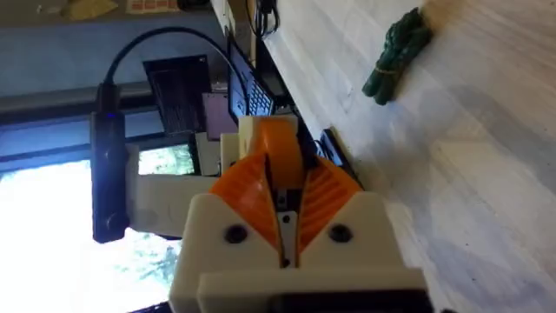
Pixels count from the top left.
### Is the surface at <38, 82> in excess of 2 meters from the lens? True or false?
True.

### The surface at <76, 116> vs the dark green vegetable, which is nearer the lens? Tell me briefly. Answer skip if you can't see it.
The closer one is the dark green vegetable.

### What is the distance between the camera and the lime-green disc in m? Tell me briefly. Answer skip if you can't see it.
skip

